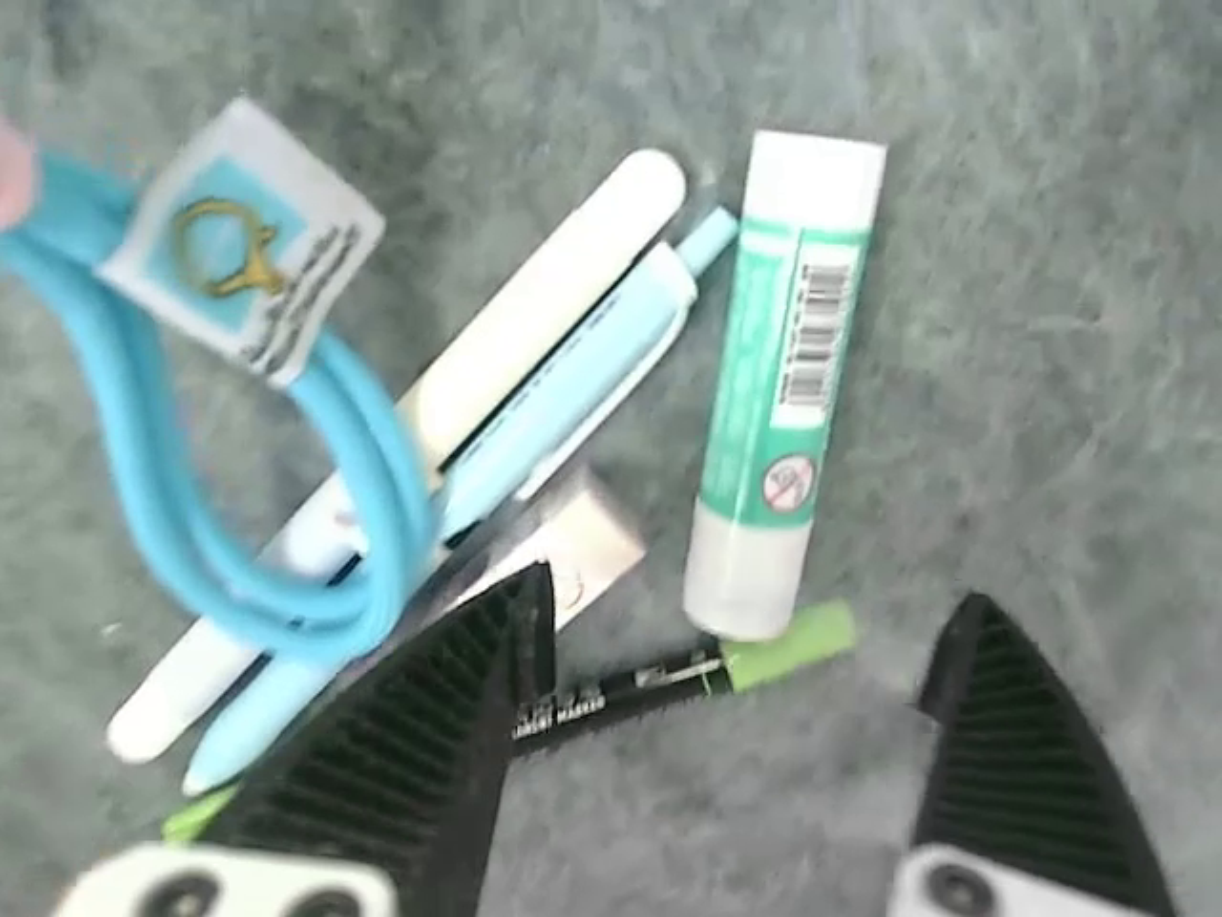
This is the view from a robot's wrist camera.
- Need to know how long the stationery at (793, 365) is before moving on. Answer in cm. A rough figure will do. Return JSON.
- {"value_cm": 9}
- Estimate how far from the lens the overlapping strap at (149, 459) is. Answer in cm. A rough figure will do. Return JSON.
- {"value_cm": 13}
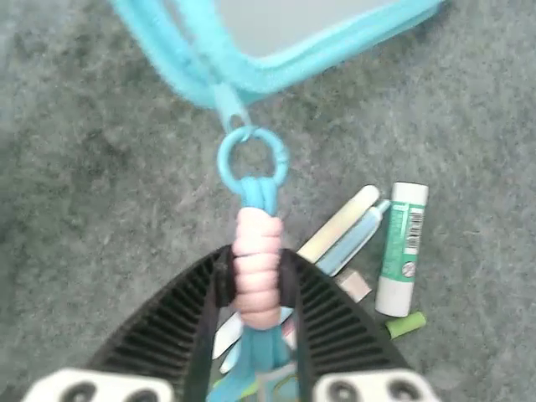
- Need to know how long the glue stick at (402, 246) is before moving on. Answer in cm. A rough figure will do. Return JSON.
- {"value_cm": 8}
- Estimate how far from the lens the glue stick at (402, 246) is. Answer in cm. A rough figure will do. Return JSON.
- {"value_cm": 23}
